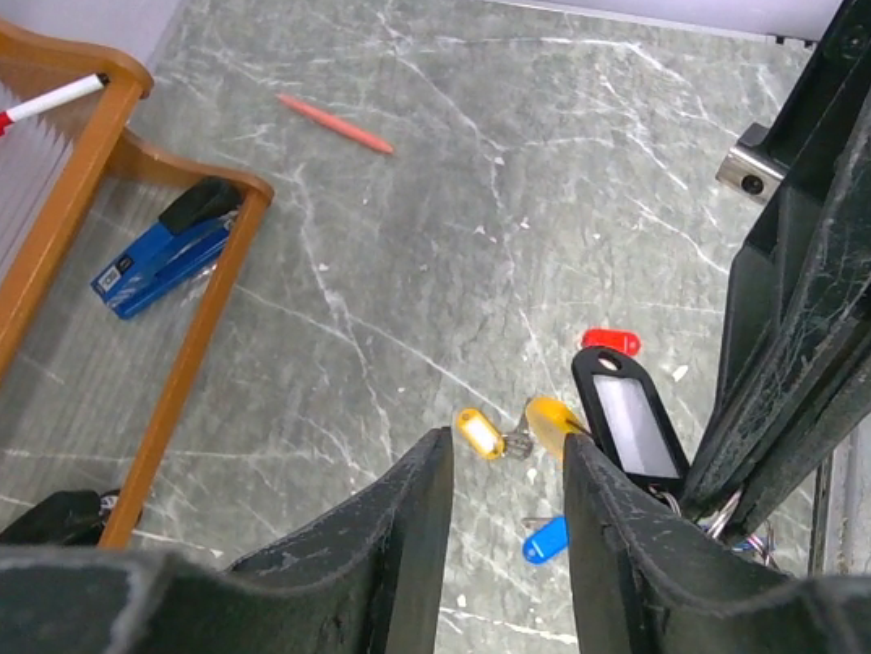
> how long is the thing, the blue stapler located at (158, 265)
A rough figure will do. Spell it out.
fifteen centimetres
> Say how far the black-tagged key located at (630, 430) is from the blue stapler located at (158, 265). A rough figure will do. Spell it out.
fifty-four centimetres
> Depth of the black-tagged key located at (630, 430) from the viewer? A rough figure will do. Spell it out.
fourteen centimetres
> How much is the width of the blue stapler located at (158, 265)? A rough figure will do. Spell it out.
six centimetres
